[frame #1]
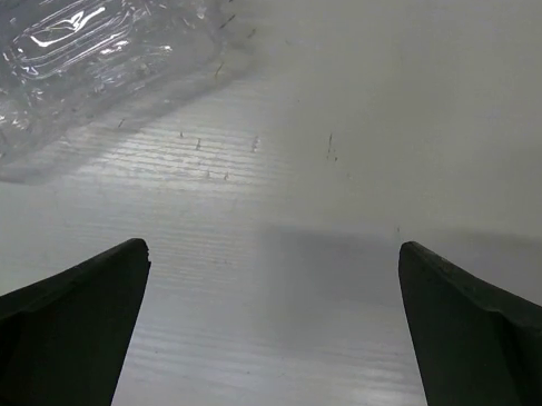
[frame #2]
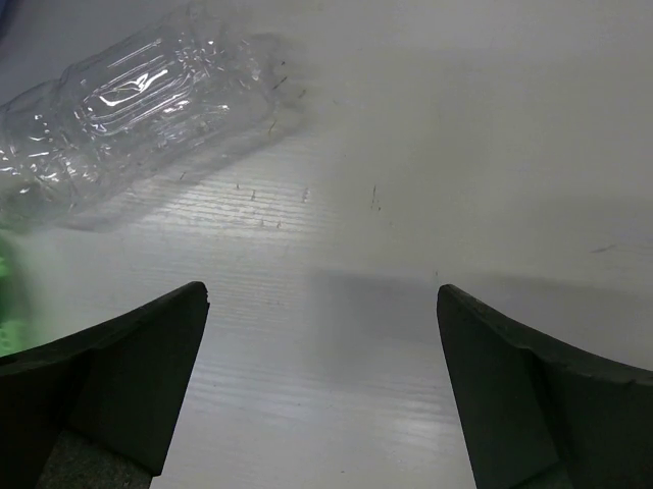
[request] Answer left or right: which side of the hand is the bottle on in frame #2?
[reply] left
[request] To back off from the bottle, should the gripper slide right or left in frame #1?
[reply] right
